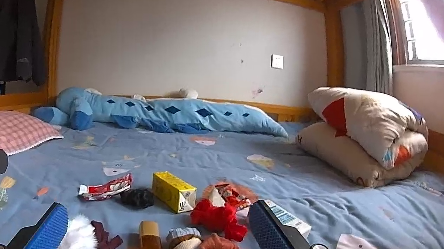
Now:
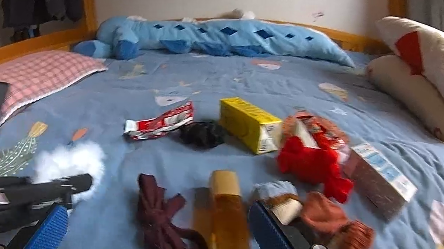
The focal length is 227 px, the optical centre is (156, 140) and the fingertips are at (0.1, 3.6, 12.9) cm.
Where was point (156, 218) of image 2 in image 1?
[102, 248]
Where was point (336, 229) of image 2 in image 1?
out of view
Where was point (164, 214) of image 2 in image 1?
[108, 246]
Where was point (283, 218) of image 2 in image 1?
[188, 248]
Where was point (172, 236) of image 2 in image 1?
out of view
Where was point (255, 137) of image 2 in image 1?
[176, 201]
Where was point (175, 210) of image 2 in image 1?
[115, 246]
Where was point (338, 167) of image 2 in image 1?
[237, 218]
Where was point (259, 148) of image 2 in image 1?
[179, 209]
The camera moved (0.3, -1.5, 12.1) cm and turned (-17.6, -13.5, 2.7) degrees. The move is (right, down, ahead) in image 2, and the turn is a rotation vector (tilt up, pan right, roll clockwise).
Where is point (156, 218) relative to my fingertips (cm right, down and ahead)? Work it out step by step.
Match in image 1: (102, 248)
Lens distortion: too large to triangulate
Estimated depth ≈ 20.0 cm
Right of the camera ≈ -0.1 cm
Down from the camera ≈ 7.1 cm
From the fingertips = (right, down, depth) - fingertips = (-0.1, 7.1, 20.0) - (0.1, 3.6, 12.9) = (-0.2, 3.5, 7.1) cm
Between the fingers? no
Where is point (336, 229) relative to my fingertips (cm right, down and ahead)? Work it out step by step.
Match in image 1: out of view, so can't triangulate
Estimated depth ≈ 13.9 cm
Right of the camera ≈ 15.7 cm
Down from the camera ≈ 7.8 cm
From the fingertips = (right, down, depth) - fingertips = (15.7, 7.8, 13.9) - (0.1, 3.6, 12.9) = (15.6, 4.2, 1.0) cm
Between the fingers? no
